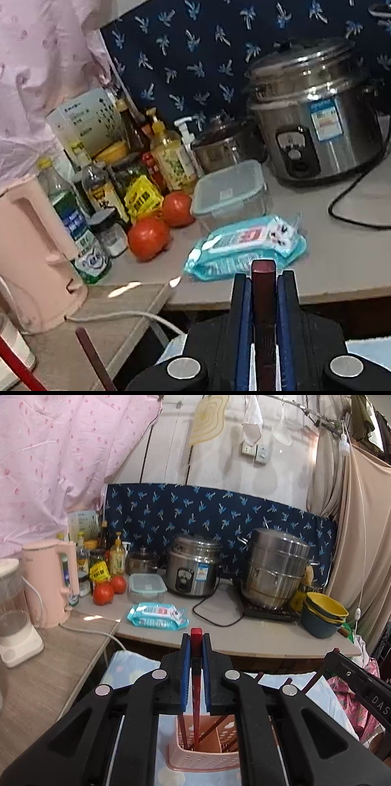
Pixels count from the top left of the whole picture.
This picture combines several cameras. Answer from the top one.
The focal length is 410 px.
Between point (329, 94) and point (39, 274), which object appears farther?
point (329, 94)

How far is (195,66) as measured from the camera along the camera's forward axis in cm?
112.4

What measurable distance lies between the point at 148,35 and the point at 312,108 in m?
0.61

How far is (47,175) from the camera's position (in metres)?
0.95

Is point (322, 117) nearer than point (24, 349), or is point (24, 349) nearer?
point (24, 349)

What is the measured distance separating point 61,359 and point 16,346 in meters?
0.10

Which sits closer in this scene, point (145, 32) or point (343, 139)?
point (343, 139)

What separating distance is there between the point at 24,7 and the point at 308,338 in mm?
1090

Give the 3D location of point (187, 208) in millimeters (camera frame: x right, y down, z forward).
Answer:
(-17, 27, 888)

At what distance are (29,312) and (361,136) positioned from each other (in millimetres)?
697

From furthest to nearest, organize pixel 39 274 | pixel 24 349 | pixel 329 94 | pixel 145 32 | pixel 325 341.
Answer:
pixel 145 32 → pixel 329 94 → pixel 39 274 → pixel 24 349 → pixel 325 341

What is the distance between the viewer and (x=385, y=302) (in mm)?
497

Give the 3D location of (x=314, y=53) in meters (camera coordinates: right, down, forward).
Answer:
(0.213, -0.263, 0.708)

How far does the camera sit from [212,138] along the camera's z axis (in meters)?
1.05

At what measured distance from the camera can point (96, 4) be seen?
112.7 cm

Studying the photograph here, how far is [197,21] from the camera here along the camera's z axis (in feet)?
3.41

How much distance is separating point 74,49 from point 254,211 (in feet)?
2.32

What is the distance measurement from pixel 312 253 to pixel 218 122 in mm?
548

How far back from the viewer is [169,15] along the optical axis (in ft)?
3.49

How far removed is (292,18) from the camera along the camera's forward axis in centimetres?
92.7

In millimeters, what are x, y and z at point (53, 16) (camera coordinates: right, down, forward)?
(-393, -463, 988)

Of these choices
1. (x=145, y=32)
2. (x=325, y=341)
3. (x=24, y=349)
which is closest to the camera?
(x=325, y=341)

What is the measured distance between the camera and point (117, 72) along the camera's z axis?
123.1 centimetres
